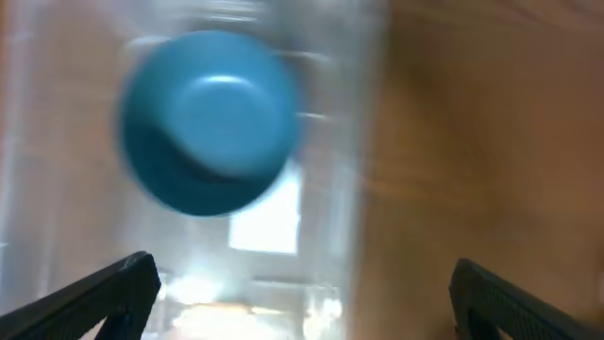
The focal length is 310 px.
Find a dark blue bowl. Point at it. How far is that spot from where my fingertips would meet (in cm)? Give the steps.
Where the fingertips would meet: at (298, 281), depth ~ 9.5 cm
Dark blue bowl: at (210, 103), depth ~ 33.4 cm
Ahead = object depth - fingertip depth = 33.4 - 9.5 = 23.9 cm
Right of the fingertips ~ -9.6 cm
Down from the fingertips ~ -10.6 cm
Distance = sqrt(ahead**2 + right**2 + down**2) = sqrt(23.9**2 + (-9.6)**2 + (-10.6)**2) = 27.9 cm
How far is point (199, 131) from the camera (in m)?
0.334
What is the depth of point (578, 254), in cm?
38.2
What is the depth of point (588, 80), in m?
0.382
